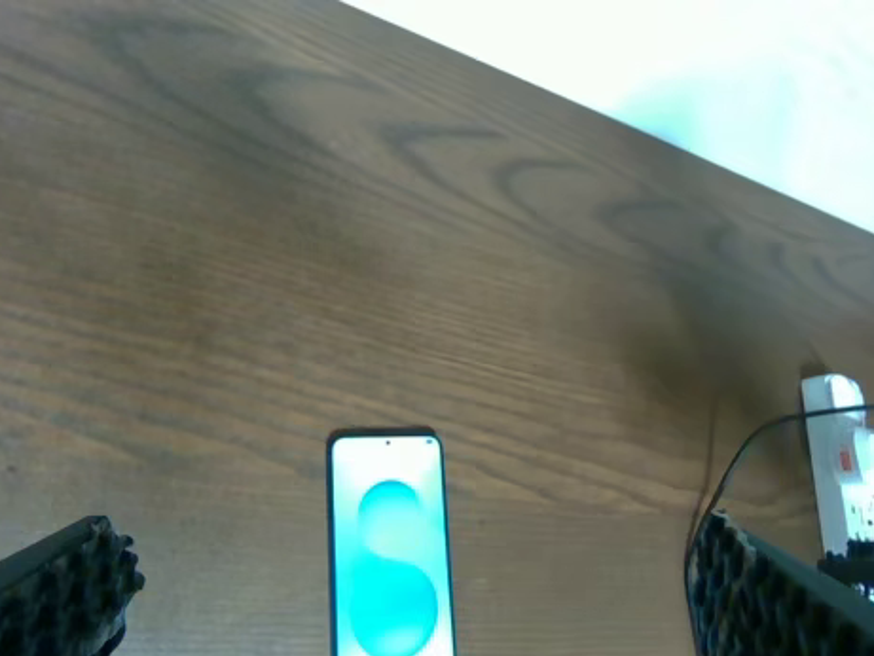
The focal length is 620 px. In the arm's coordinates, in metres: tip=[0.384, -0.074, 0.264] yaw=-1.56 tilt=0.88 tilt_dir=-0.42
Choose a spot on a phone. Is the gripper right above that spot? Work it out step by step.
Phone: pixel (387, 524)
Going straight down, the gripper lands at: (186, 548)
Gap right in the picture ≈ 0.111 m
Gap up in the picture ≈ 0.015 m
Picture right, in the arm's axes = (cos(yaw), sin(yaw)) = (cos(-1.56), sin(-1.56)) = (0.011, -1.000)
Picture up, in the arm's axes = (-sin(yaw), cos(yaw)) = (1.000, 0.011)
Move = gap right * picture right + gap up * picture up = 0.111 * (0.011, -1.000) + 0.015 * (1.000, 0.011) = (0.016, -0.111) m
Goal = tip + move = (0.384, -0.074) + (0.016, -0.111) = (0.400, -0.185) m
Distance to move = sqrt(0.016^2 + (-0.111)^2) = 0.112 m
Lined up (within 0.02 m)? 0.112 >= 0.02, so no
